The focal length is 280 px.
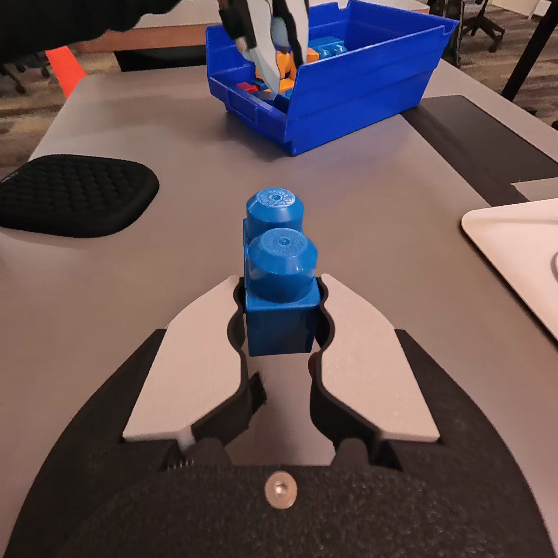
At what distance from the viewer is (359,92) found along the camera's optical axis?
0.376m

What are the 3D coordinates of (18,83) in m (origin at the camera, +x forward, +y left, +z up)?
(2.527, 2.254, 1.670)

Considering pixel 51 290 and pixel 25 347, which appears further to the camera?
pixel 51 290

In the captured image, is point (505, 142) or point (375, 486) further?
point (505, 142)

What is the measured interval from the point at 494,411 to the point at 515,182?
0.296m

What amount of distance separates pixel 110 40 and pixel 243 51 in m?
0.426

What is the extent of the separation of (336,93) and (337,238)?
19.5 centimetres

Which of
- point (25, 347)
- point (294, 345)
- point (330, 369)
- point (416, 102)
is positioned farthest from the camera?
point (416, 102)

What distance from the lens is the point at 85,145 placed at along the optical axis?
0.419 meters

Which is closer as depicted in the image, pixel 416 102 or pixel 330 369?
pixel 330 369

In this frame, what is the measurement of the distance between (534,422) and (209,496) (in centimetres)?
22.9

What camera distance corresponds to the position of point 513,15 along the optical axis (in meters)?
3.856

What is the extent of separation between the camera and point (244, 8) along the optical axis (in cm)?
30.4

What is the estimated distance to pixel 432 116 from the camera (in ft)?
1.500

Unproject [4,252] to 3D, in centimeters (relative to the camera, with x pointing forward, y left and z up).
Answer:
(28.5, 28.0, 2.5)

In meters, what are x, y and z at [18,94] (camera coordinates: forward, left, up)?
(2.487, 2.228, 1.553)

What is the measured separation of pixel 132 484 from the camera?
5.1 cm

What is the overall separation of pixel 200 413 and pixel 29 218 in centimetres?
34.6

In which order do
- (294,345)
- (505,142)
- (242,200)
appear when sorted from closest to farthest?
(294,345)
(242,200)
(505,142)

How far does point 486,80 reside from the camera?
2.491 meters

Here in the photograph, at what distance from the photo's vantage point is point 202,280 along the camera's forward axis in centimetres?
25.6

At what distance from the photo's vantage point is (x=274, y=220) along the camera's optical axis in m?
0.121
